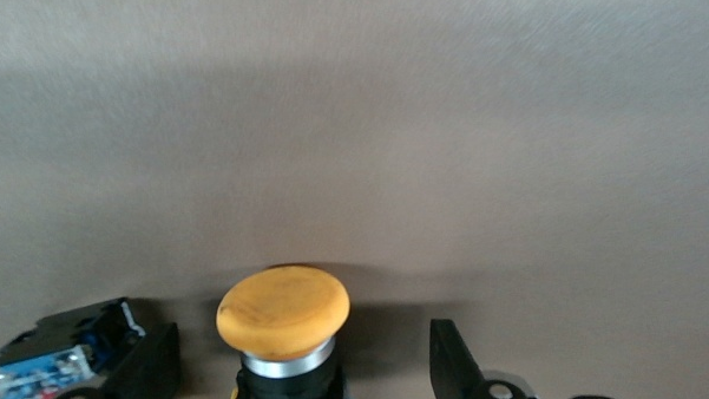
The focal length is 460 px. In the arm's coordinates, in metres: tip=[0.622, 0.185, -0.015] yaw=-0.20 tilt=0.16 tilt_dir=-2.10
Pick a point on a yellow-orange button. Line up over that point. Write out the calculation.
Yellow-orange button: pixel (283, 312)
Where the gripper would land: (306, 333)
Offset right in the image ≈ -0.002 m
Offset up in the image ≈ 0.027 m
Image right, in the arm's axes = (cos(yaw), sin(yaw)) = (cos(-0.20), sin(-0.20)) = (0.980, -0.199)
Image up, in the arm's axes = (-sin(yaw), cos(yaw)) = (0.199, 0.980)
Move = offset right × image right + offset up × image up = -0.002 × (0.980, -0.199) + 0.027 × (0.199, 0.980) = (0.003, 0.027) m
Target = tip + move = (0.622, 0.185) + (0.003, 0.027) = (0.625, 0.212) m
Distance to move = √(0.003² + 0.027²) = 0.027 m
Lined up before moving (within 0.02 m)? 0.027 ≥ 0.02, so no
